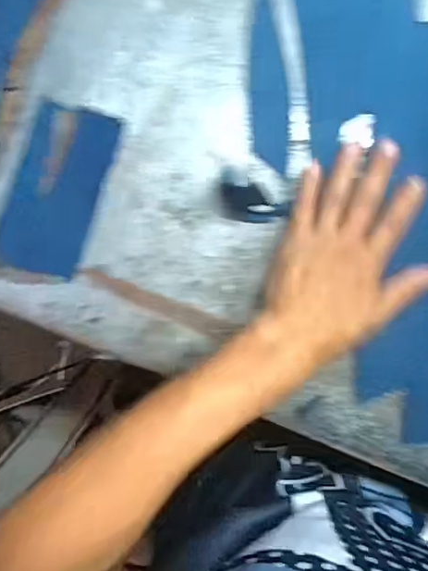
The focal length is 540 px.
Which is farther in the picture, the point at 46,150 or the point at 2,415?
the point at 2,415

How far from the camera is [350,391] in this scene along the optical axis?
17.11 inches

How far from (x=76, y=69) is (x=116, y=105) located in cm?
4.2

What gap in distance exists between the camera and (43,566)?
30.0 cm

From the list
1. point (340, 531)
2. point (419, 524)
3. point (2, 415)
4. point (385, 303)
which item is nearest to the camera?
point (340, 531)

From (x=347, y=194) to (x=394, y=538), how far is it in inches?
9.67

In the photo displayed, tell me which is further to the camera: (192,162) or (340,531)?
(192,162)

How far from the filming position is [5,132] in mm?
430

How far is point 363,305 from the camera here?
15.64 inches

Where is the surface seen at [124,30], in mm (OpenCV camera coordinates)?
(-70, -201, 421)

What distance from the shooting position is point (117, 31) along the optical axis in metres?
0.421

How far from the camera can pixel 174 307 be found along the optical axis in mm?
443

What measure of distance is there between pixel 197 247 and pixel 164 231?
30mm

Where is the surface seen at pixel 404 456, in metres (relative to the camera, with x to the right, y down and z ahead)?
(0.153, 0.137, 0.431)

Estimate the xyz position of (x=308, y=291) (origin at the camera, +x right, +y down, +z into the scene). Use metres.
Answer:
(0.068, 0.004, 0.388)

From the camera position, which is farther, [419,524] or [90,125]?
[419,524]

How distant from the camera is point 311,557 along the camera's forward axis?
316mm

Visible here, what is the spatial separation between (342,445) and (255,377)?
12.5 centimetres

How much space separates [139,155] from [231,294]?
5.28 inches

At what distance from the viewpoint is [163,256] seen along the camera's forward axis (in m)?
0.441

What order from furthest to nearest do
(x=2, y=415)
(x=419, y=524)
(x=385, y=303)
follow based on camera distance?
(x=2, y=415) > (x=419, y=524) > (x=385, y=303)

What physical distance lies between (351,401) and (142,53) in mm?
324

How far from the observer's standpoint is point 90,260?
0.445 meters
